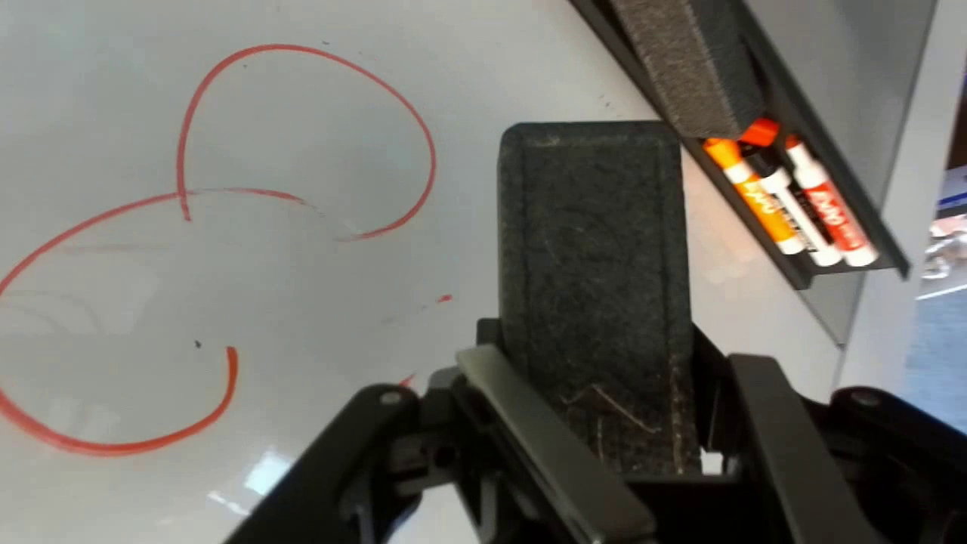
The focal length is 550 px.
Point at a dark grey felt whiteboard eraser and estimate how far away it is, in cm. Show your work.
Pixel: (595, 314)
Edge pixels: (499, 304), (688, 293)
Apparent span = √((688 - 499)² + (304 - 293)²) = 189 px
True span ≈ 4.8 cm
Depth = focal length · true span / apparent span = 550 · 4.8 / 189 = 14.0 cm
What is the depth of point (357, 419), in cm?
10.7
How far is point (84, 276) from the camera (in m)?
0.20
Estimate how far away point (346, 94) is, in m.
0.26
